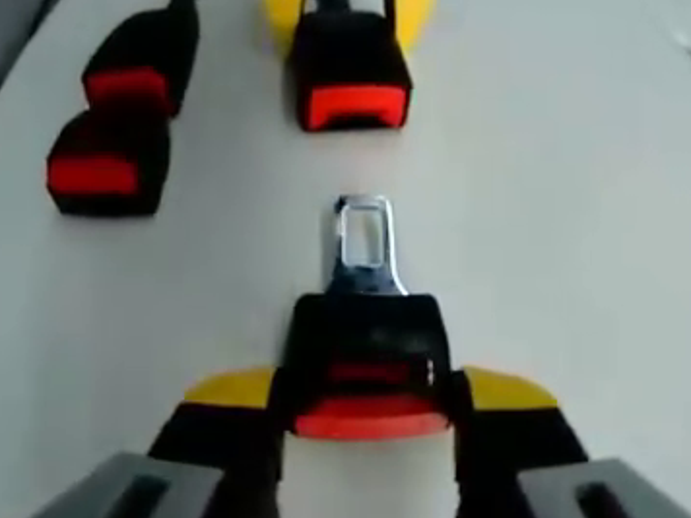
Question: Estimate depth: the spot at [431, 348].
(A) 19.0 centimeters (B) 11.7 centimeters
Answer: B

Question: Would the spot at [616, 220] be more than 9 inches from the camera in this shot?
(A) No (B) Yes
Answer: A

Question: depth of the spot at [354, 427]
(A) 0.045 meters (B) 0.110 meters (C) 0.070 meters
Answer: B

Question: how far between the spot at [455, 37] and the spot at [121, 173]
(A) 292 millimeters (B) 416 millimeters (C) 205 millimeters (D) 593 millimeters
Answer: C

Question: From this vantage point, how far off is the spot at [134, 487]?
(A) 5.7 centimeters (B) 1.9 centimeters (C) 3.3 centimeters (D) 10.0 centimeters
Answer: A

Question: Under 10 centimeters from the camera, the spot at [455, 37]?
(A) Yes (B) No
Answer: B

